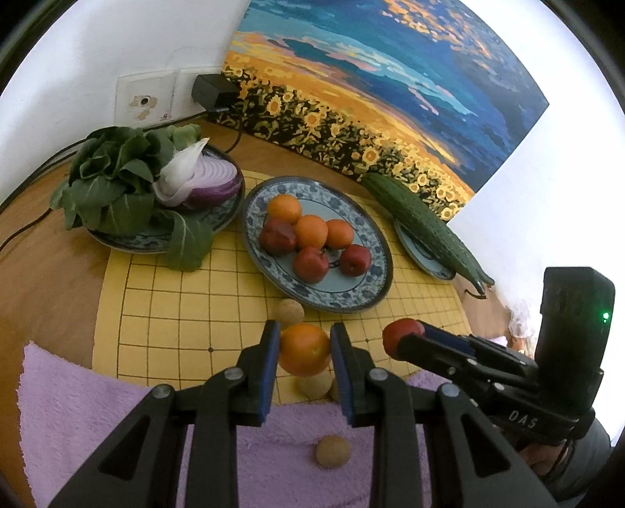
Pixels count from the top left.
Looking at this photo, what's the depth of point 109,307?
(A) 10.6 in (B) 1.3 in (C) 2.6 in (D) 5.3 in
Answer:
D
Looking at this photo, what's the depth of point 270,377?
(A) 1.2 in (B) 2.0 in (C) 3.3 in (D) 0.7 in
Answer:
C
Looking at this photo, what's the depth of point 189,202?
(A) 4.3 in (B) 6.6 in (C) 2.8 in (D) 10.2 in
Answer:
B
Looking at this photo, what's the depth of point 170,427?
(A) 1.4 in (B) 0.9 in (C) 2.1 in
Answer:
C
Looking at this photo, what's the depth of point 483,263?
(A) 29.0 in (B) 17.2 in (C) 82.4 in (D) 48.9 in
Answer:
B
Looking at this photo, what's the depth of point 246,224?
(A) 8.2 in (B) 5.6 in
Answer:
A
